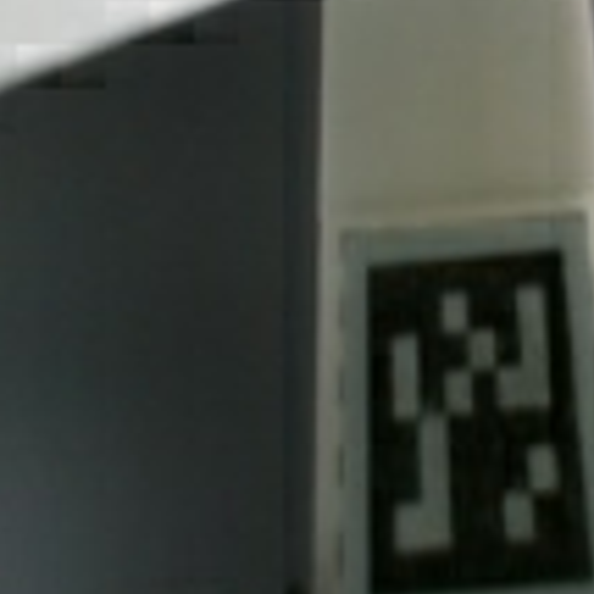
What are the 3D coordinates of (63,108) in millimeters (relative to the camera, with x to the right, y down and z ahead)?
(-60, -28, 241)

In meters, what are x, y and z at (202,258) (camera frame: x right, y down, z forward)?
(-0.028, -0.007, 0.269)

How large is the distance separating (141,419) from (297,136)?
0.282 feet

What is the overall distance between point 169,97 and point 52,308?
0.194 ft

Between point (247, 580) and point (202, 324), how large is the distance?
3.55 inches

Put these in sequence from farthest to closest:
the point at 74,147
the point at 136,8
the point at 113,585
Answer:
1. the point at 113,585
2. the point at 74,147
3. the point at 136,8

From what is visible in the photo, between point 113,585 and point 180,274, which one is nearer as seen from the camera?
point 180,274

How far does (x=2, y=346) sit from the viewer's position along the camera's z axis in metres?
0.280

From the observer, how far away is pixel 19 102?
9.40 inches

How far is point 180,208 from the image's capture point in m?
0.260

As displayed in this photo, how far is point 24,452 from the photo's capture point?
0.997 feet

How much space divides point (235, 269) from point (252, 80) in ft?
0.143

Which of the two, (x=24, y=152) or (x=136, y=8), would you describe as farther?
(x=24, y=152)

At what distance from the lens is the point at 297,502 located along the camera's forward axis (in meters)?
0.331

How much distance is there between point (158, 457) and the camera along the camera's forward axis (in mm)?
311

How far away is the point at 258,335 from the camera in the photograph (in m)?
0.287

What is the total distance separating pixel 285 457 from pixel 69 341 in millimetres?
78

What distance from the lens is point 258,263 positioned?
272 mm

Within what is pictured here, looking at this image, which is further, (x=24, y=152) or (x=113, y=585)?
(x=113, y=585)

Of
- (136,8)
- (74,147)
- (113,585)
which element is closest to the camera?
(136,8)

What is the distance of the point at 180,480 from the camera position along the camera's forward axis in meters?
0.318

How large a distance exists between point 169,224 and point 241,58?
0.041 m

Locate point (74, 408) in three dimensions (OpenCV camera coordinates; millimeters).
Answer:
(-70, 20, 296)
